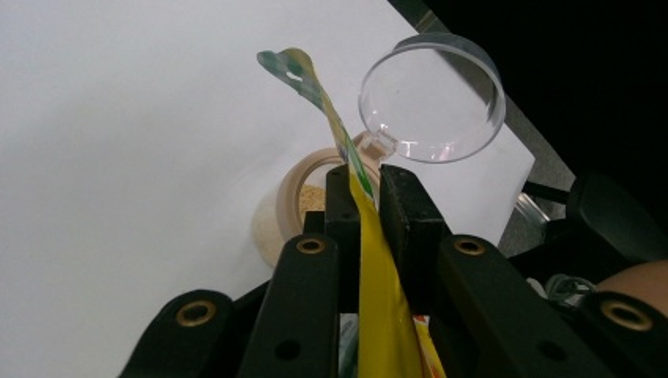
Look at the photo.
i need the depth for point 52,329 Estimated at 8.3 inches.
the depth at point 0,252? I'd say 8.3 inches.
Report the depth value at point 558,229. Depth: 56.3 inches.
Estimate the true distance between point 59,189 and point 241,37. Around 7.7 inches, point to point.
